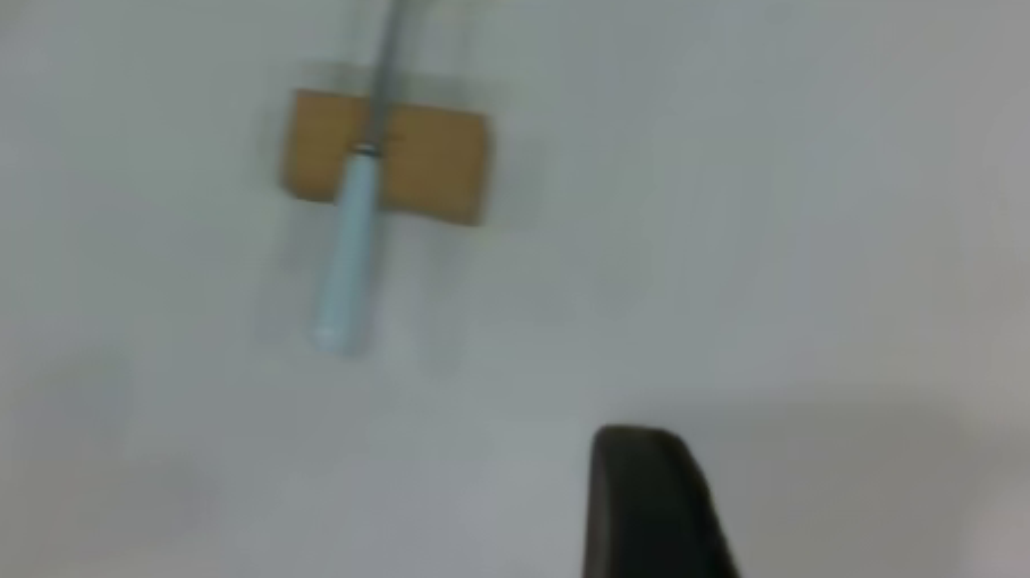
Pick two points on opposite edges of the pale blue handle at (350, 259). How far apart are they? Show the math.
Real span ≈ 6.1 cm
Edge pixels: (334, 352), (370, 154)
Apparent span = √((370 − 334)² + (352 − 154)²) = 201 px
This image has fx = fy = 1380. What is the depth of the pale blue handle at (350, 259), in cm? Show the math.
Depth = focal length × real span ÷ apparent span = 1380 × 6.1 ÷ 201 = 41.9 cm
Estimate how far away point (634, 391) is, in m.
0.425
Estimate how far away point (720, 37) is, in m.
0.452
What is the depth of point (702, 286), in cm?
43.1
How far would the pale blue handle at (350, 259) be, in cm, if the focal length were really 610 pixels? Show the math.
Depth = focal length × real span ÷ apparent span = 610 × 6.1 ÷ 201 = 18.5 cm
